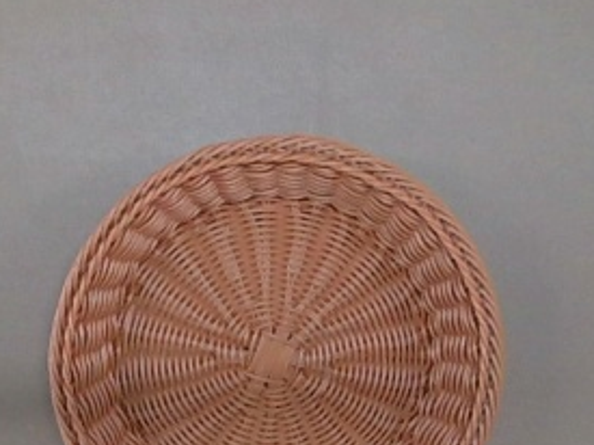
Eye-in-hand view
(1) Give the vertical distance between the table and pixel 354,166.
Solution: ~2.3 inches.
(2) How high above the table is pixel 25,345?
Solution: ~0.0 inches.
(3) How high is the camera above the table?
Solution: ~23.2 inches.
